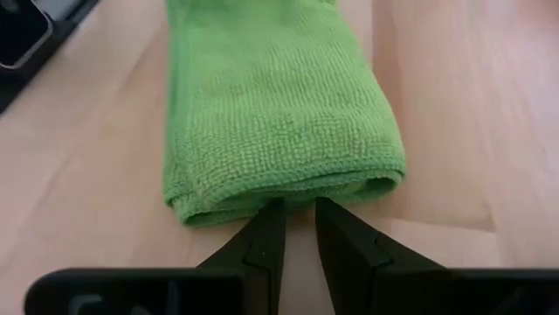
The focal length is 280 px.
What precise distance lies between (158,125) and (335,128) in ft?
0.30

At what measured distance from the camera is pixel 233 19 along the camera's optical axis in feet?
0.48

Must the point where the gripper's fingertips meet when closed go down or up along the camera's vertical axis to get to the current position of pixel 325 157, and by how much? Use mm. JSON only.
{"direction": "up", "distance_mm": 19}

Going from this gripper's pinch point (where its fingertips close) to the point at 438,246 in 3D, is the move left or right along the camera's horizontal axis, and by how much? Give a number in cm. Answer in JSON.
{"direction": "right", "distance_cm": 5.1}

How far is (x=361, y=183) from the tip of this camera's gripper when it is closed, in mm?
23

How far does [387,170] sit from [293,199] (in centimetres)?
3.5

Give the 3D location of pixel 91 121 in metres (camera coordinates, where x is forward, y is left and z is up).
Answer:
(0.146, 0.096, 0.020)

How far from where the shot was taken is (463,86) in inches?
5.90

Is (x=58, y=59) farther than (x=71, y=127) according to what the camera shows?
Yes

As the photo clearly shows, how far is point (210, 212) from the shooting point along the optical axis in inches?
4.35

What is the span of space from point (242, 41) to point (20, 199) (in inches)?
4.80

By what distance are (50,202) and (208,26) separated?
4.32 inches

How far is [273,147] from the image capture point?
0.324 ft

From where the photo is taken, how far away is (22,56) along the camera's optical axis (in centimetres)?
15.5

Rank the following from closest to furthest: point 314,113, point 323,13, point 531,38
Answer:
point 314,113 < point 323,13 < point 531,38

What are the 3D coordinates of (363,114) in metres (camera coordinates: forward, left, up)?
(0.105, -0.032, 0.017)

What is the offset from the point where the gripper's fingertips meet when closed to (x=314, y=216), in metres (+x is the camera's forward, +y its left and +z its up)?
(0.006, -0.005, -0.005)

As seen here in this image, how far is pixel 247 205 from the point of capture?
0.10 m

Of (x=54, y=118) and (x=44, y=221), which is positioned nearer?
(x=44, y=221)

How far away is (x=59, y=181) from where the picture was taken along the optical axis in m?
0.13

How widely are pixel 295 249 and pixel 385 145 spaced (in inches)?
2.01

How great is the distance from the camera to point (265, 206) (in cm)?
9.5

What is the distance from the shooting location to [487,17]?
0.590ft

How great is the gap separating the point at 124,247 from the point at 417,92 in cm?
15.6

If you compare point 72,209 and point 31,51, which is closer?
point 72,209

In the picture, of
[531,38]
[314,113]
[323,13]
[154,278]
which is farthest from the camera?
[531,38]

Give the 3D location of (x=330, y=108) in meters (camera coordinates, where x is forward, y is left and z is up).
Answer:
(0.107, -0.020, 0.019)
